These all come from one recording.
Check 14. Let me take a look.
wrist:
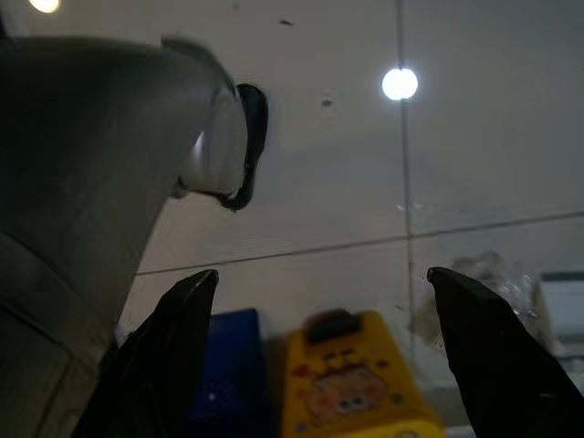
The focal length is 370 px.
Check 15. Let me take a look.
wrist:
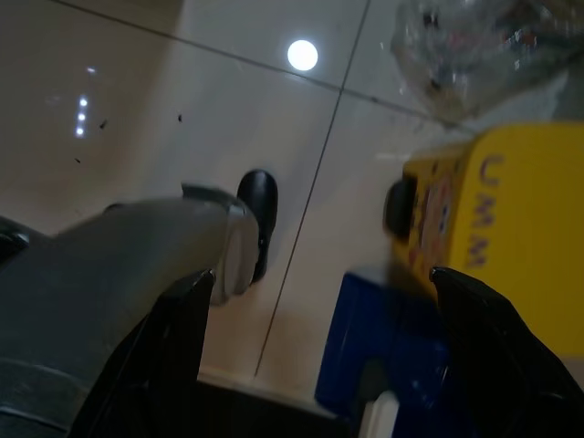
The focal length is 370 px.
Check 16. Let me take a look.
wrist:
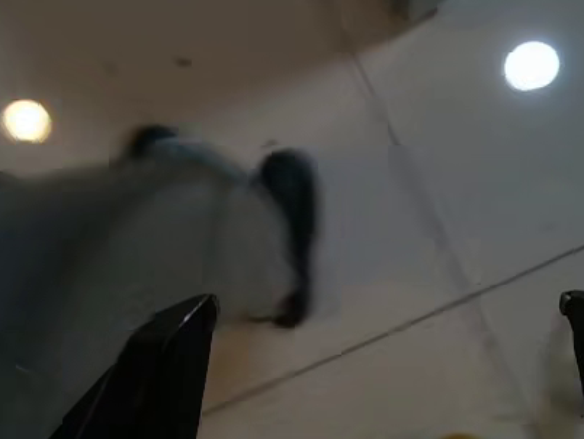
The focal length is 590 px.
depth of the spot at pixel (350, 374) Approx. 63.6 cm
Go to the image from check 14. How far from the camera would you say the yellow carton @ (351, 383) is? Approx. 50.1 cm
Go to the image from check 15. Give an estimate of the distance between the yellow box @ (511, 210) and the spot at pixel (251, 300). Approx. 45.0 cm
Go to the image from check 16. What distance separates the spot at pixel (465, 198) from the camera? Approx. 59.5 cm
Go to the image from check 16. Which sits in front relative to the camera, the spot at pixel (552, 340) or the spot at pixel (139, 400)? The spot at pixel (139, 400)
